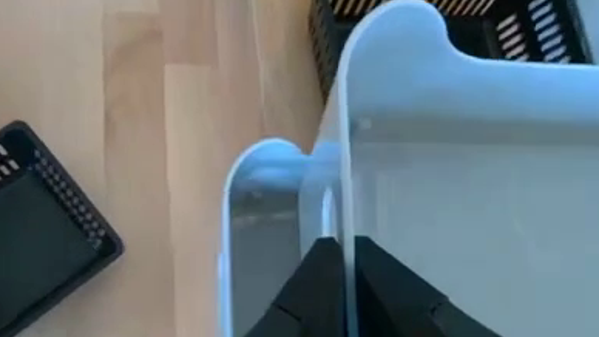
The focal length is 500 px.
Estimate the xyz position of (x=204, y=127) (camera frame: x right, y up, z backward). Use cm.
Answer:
(-8.2, 3.5, -42.9)

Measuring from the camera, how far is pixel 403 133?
0.620ft

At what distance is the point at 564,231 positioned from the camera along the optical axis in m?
0.191

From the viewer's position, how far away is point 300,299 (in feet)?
0.251

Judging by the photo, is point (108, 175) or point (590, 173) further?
point (108, 175)

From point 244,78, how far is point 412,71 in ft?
1.005

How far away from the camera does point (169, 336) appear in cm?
37.5

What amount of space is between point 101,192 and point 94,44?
126 mm

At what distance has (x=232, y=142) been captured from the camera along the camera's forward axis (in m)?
0.433

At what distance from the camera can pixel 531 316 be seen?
0.581ft

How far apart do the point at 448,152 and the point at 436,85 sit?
3.1 cm

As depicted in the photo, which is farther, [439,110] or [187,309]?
[187,309]

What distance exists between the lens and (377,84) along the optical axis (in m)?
0.168

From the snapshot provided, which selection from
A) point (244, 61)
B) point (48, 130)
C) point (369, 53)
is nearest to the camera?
point (369, 53)

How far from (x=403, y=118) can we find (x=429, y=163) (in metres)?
0.020

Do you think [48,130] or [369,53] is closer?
[369,53]

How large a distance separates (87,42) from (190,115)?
0.103 meters

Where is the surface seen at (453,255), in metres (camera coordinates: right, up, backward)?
(0.054, -0.031, -0.177)

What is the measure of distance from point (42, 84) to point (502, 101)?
1.142 feet

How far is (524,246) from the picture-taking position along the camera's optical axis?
0.608ft

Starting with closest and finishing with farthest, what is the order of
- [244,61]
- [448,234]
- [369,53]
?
[369,53] < [448,234] < [244,61]

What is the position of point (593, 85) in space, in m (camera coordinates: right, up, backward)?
(0.104, 0.029, -0.180)

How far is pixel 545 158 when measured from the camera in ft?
0.658
